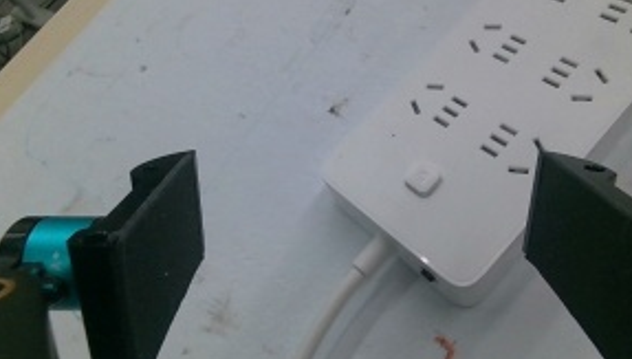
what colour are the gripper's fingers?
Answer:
the gripper's fingers are black.
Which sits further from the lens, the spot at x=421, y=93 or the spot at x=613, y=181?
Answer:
The spot at x=421, y=93.
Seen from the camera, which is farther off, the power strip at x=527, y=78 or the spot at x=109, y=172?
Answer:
The spot at x=109, y=172.
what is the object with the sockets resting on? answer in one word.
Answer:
table
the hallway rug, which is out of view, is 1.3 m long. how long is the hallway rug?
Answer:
the hallway rug is 1.3 m long.
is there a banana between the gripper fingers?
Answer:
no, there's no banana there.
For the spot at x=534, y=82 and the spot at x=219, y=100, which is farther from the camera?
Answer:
The spot at x=219, y=100.
